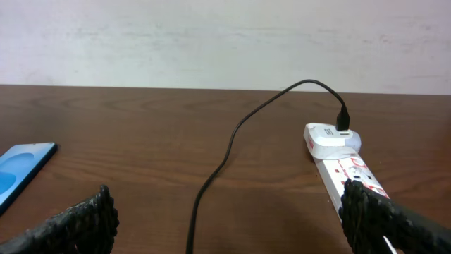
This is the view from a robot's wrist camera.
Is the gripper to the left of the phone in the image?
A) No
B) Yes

A

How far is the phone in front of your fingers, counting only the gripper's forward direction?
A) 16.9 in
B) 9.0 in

B

